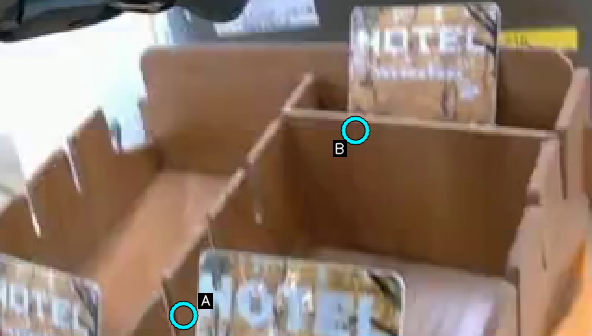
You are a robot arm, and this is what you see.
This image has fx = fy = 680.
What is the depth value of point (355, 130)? Around 20.7 cm
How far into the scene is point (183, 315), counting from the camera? Around 18.8 cm
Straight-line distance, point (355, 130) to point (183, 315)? Around 7.5 cm
